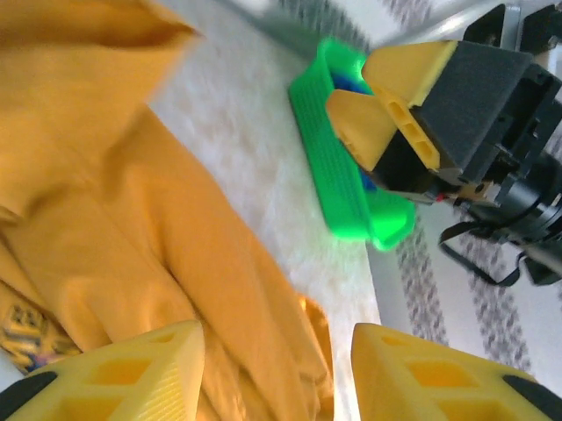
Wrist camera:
1. Is it the point at 82,258 or the point at 177,218 that's farther from the camera?
[a] the point at 82,258
[b] the point at 177,218
b
2. So how far away from us is the cloth near 176,264 in this picture?
[a] 0.21 m
[b] 0.31 m
b
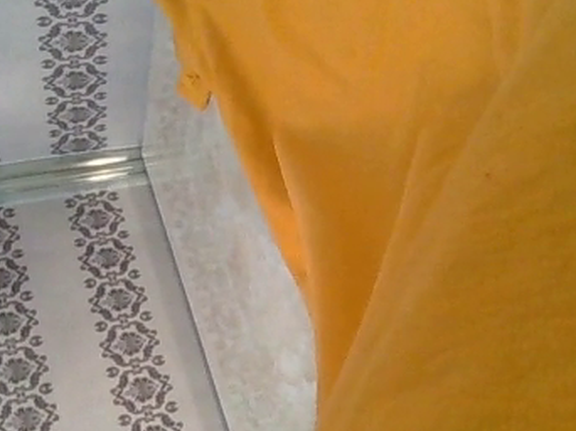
3. Is it the point at 442,79 or the point at 282,266 that's farther from the camera?
[a] the point at 282,266
[b] the point at 442,79
a
4. So how far away from us is the point at 59,71 in this picture?
[a] 0.74 m
[b] 0.36 m
a
